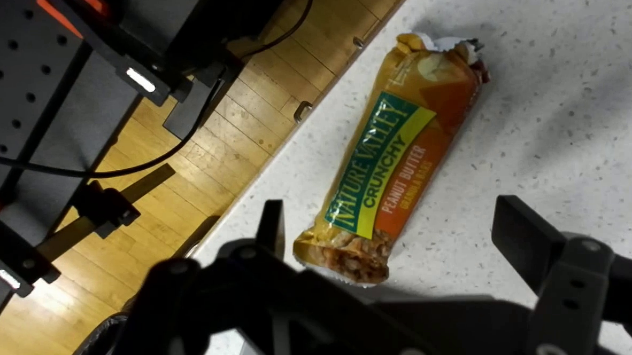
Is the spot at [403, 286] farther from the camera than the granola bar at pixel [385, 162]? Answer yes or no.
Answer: yes
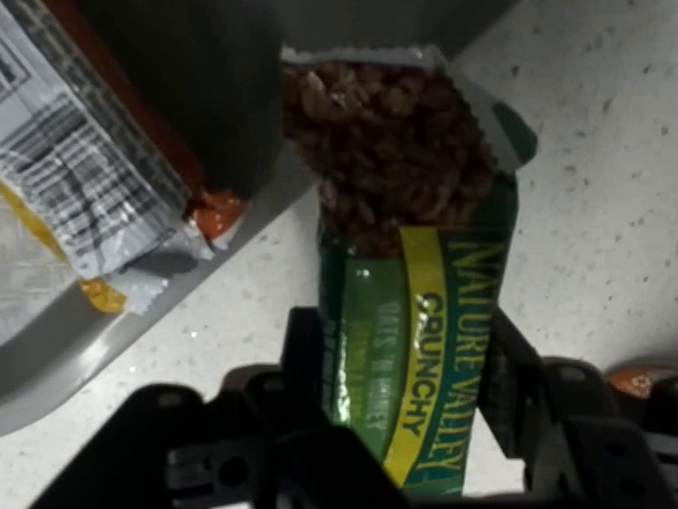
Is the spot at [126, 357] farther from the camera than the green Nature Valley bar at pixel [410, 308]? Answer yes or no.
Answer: yes
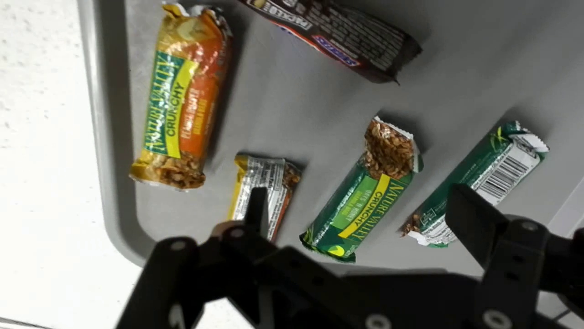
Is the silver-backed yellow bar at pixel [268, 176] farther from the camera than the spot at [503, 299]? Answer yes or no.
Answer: yes
